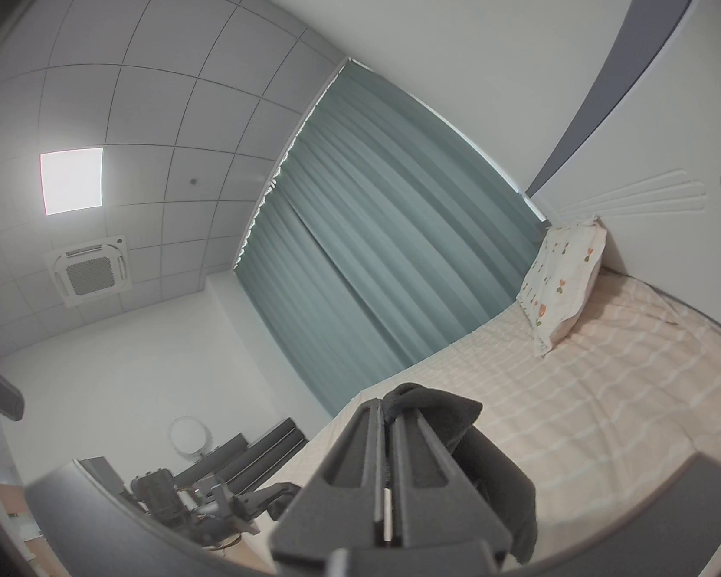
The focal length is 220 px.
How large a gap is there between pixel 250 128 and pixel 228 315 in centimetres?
242.5

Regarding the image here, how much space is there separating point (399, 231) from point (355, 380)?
5.621 ft

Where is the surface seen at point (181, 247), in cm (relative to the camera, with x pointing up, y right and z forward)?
(48.8, -221.7, 234.7)

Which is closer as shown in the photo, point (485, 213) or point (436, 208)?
point (485, 213)

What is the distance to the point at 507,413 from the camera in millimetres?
471

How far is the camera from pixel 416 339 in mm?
1917

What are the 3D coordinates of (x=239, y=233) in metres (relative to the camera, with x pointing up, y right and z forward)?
(0.756, -1.702, 2.921)

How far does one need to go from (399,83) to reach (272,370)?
347.7 centimetres

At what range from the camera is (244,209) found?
8.589 feet

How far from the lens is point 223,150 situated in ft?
5.80

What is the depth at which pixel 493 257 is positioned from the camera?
143.2 cm

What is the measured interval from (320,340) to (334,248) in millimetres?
1126

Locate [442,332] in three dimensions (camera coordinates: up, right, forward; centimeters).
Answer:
(-37.2, 67.3, 176.9)

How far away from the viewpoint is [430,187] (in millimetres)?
1558

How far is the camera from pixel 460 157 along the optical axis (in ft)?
4.54

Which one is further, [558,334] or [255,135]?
[255,135]

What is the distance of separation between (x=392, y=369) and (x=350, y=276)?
994 millimetres

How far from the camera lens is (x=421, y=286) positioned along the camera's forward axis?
5.843ft

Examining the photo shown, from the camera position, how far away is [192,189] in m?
1.87

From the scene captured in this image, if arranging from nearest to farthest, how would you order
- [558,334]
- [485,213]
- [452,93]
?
[558,334] → [452,93] → [485,213]

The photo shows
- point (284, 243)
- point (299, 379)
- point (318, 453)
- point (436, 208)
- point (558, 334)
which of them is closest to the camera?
point (558, 334)

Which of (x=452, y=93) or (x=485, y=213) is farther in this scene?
(x=485, y=213)

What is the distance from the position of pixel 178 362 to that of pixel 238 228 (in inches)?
77.95
